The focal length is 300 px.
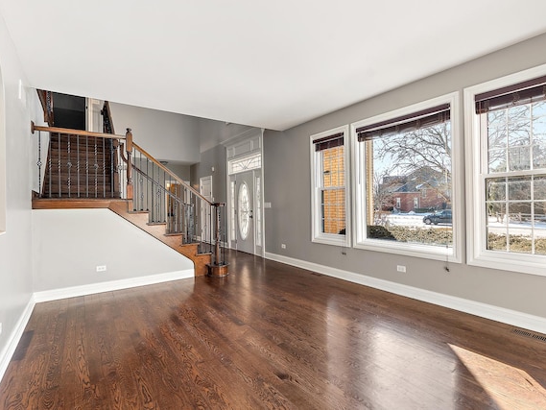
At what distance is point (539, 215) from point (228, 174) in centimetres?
660

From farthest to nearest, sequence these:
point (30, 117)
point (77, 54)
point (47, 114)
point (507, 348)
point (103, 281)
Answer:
point (47, 114) → point (103, 281) → point (30, 117) → point (77, 54) → point (507, 348)

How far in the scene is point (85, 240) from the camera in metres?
4.35

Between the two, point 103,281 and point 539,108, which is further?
point 103,281

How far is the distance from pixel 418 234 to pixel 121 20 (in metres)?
3.90

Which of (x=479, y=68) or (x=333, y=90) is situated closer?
(x=479, y=68)

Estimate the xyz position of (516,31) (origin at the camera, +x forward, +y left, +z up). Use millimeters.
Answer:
(2633, -2177, 1550)

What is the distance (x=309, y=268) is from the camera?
546 centimetres

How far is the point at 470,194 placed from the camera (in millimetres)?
3193

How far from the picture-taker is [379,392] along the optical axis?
1.91 m

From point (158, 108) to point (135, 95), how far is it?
53cm

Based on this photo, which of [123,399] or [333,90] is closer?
[123,399]

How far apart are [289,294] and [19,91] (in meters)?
3.71

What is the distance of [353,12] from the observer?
2.39 metres

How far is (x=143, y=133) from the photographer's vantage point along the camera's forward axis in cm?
862

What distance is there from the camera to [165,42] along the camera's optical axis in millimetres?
2821

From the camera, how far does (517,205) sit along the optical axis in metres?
2.95

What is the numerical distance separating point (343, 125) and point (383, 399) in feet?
12.5

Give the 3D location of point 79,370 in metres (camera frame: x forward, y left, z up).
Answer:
(2.28, 1.43, -1.22)

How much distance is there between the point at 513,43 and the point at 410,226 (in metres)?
2.21

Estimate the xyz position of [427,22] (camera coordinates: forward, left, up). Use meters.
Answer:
(2.50, -1.30, 1.53)

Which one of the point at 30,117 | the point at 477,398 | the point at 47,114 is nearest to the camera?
the point at 477,398

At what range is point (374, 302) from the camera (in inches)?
142
